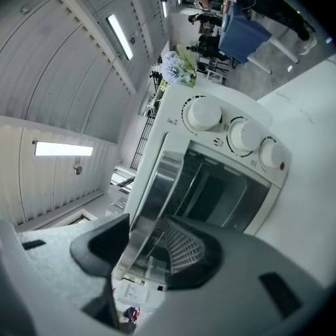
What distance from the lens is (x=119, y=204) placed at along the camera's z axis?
241.5cm

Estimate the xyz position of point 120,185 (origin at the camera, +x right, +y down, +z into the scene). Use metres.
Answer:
(-2.096, 0.821, 4.027)

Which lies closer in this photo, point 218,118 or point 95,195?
point 218,118

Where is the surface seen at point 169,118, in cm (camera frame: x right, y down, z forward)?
(0.4, -6.2, 11.8)

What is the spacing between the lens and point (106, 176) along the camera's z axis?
10.230 feet

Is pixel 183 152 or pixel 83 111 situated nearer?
pixel 183 152

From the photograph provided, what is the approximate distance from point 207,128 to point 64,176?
2644 millimetres

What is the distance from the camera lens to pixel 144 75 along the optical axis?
2.702 metres

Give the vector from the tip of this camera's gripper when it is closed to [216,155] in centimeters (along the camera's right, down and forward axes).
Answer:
(9.6, -7.0, 3.0)

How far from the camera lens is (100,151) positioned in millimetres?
2486

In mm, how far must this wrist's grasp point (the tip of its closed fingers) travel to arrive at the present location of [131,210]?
39

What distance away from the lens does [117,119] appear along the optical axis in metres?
2.676

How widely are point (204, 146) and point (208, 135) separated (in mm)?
16

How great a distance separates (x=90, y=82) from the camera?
1.199 meters

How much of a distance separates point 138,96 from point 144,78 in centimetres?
76.9

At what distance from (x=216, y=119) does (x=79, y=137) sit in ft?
7.225

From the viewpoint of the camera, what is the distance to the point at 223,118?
0.115 metres

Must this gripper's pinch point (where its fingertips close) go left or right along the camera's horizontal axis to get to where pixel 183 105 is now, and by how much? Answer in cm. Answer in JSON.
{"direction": "right", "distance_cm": 5.1}

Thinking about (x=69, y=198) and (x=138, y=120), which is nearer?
(x=69, y=198)

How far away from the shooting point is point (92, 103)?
4.969 ft

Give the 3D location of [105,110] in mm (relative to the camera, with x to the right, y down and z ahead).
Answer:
(-1555, -1530, 2002)

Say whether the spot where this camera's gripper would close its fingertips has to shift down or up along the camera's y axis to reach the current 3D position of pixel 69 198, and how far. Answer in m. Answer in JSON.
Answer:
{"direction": "down", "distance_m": 0.770}

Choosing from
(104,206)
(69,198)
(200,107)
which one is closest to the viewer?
(200,107)

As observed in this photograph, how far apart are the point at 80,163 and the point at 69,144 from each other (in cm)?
97.1

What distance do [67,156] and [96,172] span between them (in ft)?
4.429

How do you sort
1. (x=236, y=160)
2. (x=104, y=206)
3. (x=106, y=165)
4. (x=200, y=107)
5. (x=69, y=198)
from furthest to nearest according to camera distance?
(x=106, y=165) > (x=104, y=206) > (x=69, y=198) > (x=236, y=160) > (x=200, y=107)

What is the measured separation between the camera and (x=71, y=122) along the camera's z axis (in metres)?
1.225
